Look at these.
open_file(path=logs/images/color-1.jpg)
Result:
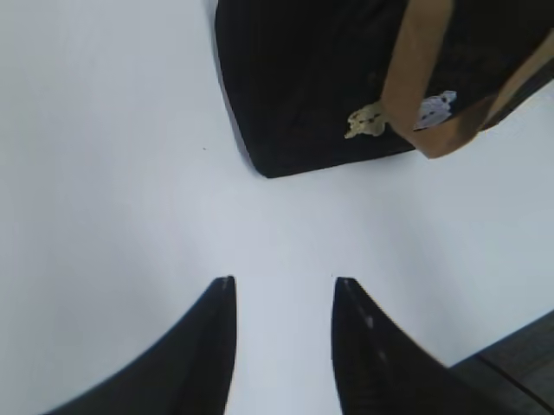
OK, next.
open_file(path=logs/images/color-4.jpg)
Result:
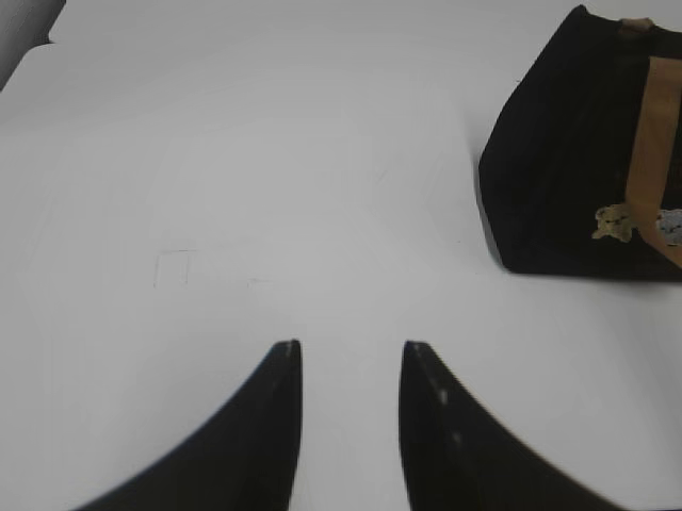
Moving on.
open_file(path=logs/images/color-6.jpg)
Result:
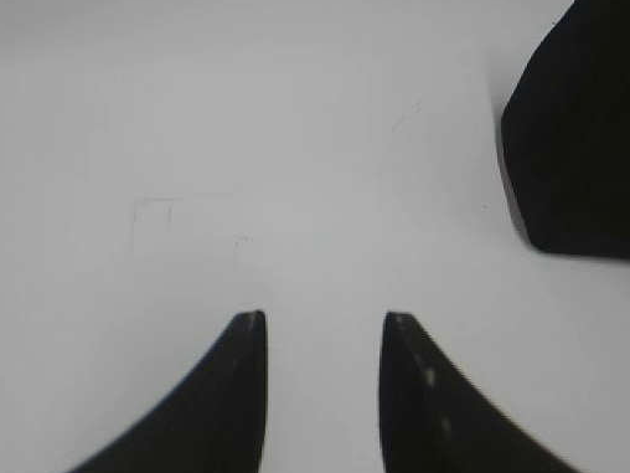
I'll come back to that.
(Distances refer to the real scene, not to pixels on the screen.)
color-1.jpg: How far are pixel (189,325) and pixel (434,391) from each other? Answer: 4.8cm
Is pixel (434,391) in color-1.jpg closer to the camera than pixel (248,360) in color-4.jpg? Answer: Yes
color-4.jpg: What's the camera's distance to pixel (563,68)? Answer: 28.9cm
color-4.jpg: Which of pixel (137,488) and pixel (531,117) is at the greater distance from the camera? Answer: Pixel (531,117)
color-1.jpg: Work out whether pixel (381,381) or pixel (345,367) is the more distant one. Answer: Pixel (345,367)
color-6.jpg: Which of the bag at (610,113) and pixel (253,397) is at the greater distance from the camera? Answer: The bag at (610,113)
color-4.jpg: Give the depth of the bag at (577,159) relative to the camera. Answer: 28.8cm
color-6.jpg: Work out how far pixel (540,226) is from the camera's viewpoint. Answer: 35.2cm
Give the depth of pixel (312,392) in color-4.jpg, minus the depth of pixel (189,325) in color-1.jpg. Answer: 19.7cm
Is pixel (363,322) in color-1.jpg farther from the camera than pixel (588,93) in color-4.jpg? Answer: No
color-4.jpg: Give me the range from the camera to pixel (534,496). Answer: 6.5cm
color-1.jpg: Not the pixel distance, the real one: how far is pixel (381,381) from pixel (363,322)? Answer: 2.0cm
